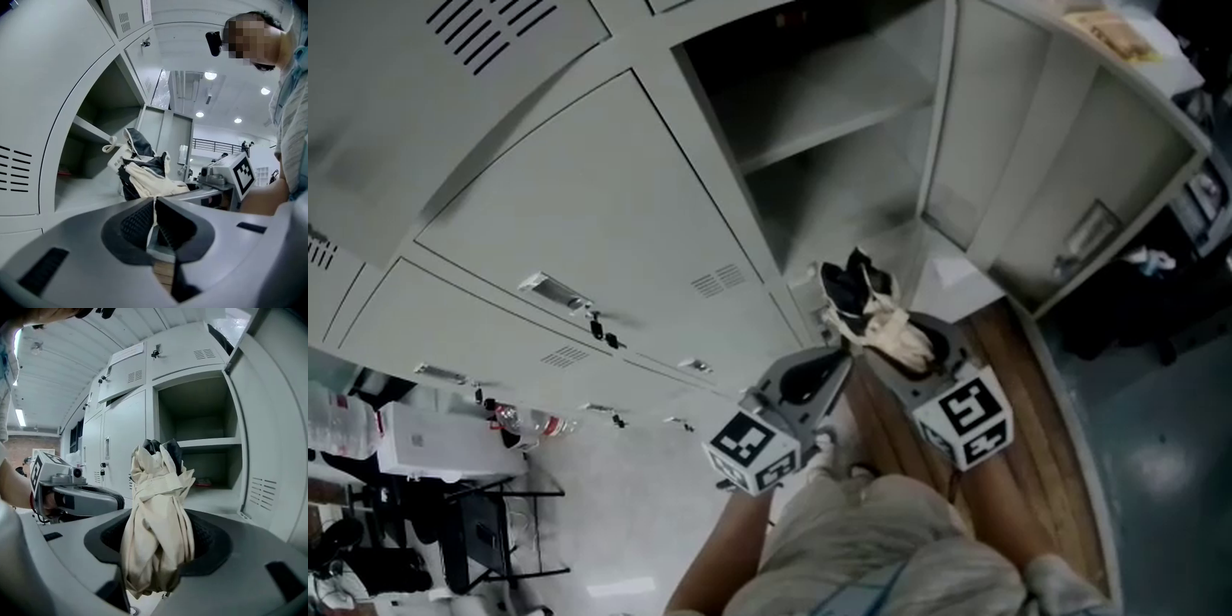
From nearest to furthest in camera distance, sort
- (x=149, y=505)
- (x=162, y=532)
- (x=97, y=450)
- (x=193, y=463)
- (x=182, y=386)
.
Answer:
1. (x=162, y=532)
2. (x=149, y=505)
3. (x=182, y=386)
4. (x=97, y=450)
5. (x=193, y=463)

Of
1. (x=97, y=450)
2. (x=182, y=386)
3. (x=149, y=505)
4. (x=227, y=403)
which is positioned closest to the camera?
(x=149, y=505)

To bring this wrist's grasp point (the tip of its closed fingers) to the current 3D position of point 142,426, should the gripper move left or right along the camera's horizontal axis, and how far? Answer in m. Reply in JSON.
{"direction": "left", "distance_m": 0.040}

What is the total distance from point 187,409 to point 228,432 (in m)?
0.250

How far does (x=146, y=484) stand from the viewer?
0.099 metres

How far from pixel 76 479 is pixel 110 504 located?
0.106 m

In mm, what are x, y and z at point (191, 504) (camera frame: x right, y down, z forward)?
(126, 144, 276)

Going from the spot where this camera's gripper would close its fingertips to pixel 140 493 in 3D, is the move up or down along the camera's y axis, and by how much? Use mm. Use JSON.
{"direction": "up", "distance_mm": 19}

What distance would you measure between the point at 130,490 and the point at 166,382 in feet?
1.369

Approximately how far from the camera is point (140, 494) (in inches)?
3.76

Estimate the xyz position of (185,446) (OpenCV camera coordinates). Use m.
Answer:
(0.104, -0.051, 0.286)

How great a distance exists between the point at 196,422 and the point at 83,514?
0.691 meters

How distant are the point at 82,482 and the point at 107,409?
0.413 m

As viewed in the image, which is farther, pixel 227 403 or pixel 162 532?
pixel 227 403

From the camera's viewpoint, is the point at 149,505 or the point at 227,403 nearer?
the point at 149,505

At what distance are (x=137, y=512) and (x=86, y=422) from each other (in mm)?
733

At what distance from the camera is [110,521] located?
0.071 metres

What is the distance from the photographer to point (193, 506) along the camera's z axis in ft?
0.843

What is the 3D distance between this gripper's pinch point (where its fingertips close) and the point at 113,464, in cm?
34.0

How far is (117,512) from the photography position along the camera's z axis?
0.092 metres

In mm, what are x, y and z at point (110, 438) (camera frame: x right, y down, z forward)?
(-202, -107, 394)

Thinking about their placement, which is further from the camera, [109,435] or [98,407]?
[98,407]

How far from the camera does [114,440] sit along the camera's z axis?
380 mm

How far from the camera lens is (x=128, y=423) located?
332mm

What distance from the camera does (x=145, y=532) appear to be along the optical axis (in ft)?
0.219

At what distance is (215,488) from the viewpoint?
1.326ft

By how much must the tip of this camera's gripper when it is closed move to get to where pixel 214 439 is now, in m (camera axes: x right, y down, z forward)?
(0.185, -0.124, 0.134)
